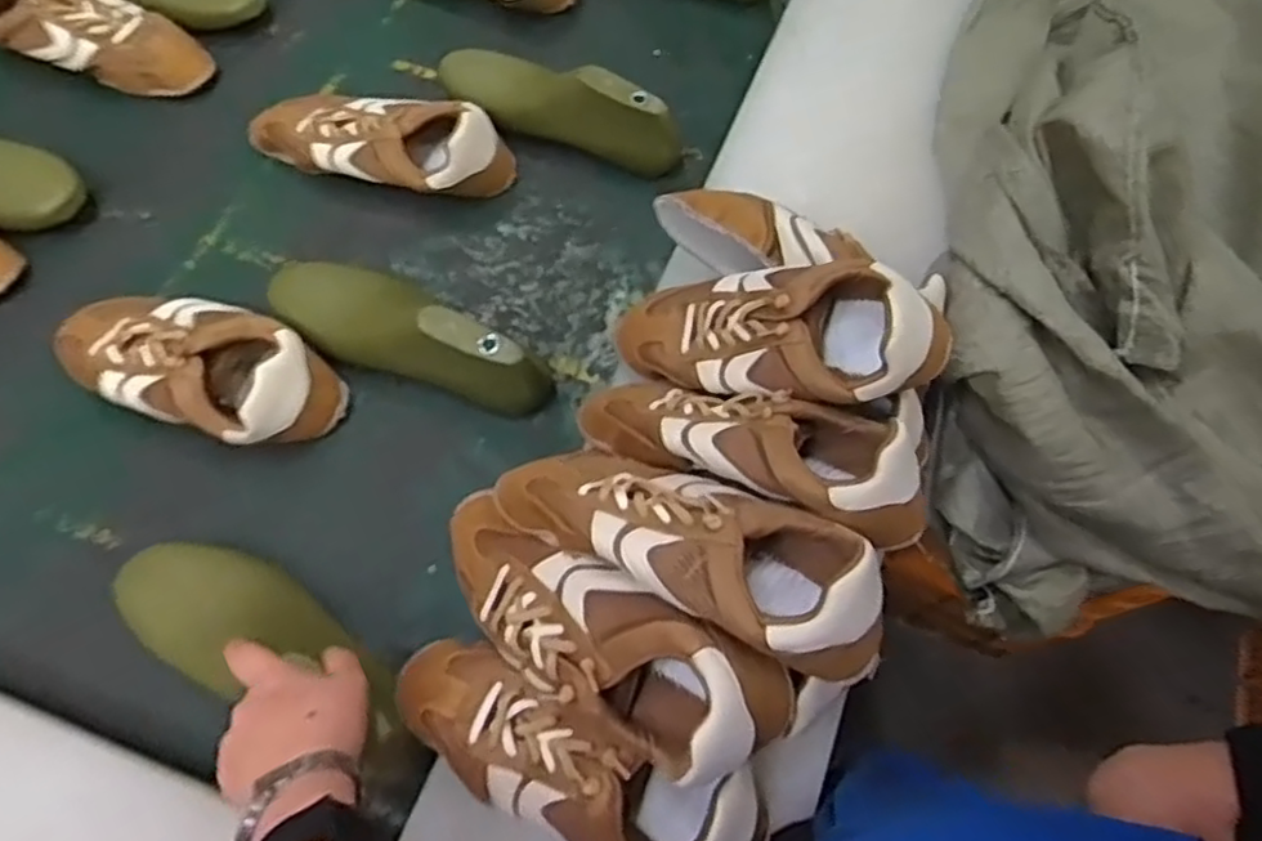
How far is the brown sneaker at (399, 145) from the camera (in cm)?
80.1
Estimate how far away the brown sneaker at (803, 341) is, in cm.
61.1
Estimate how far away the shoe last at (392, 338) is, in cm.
69.5
